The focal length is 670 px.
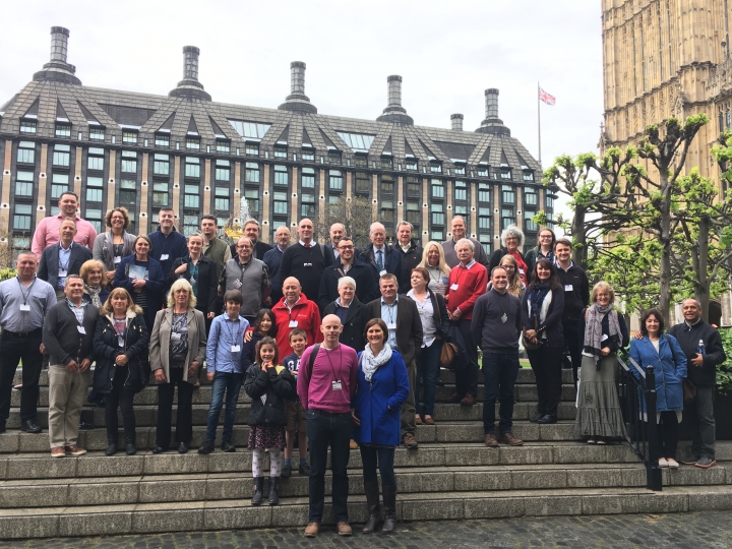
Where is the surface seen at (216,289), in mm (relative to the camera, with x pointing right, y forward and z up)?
(-1964, 8772, -194)

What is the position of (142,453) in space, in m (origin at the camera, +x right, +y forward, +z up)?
(-2.47, 7.43, -1.99)

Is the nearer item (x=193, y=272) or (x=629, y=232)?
(x=193, y=272)

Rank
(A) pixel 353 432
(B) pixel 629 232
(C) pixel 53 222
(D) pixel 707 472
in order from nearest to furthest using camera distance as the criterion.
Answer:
1. (A) pixel 353 432
2. (D) pixel 707 472
3. (C) pixel 53 222
4. (B) pixel 629 232

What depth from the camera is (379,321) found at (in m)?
6.68

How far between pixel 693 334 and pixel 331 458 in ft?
15.9

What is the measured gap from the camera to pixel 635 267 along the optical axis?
25.6 meters

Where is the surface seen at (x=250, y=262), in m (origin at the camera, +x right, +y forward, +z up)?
(-1.53, 8.87, 0.15)

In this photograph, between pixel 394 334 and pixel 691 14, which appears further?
pixel 691 14

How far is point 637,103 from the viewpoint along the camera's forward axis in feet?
200

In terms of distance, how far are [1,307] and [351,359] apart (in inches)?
166

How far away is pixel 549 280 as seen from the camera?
843 centimetres

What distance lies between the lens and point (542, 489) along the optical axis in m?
7.43

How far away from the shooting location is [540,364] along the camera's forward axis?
8414mm

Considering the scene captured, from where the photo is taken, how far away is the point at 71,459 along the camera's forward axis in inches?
282

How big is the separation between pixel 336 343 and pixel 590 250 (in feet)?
77.6

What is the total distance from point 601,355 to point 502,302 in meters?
1.34

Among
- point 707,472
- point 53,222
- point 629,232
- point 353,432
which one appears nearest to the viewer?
point 353,432

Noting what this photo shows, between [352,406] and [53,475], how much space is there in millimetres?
3290

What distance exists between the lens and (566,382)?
9.72 metres

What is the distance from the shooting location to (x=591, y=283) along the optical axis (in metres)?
29.4

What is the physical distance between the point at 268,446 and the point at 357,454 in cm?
132

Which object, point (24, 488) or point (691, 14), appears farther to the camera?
point (691, 14)
